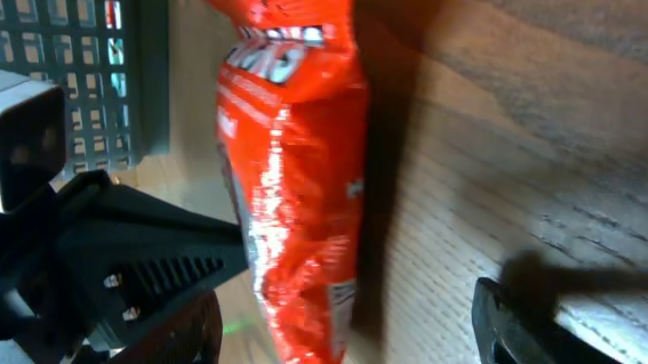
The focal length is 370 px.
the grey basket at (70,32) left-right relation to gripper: Left.
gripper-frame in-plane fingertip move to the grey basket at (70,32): Left 26.0 cm; up 5.4 cm.
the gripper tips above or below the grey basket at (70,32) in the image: Below.
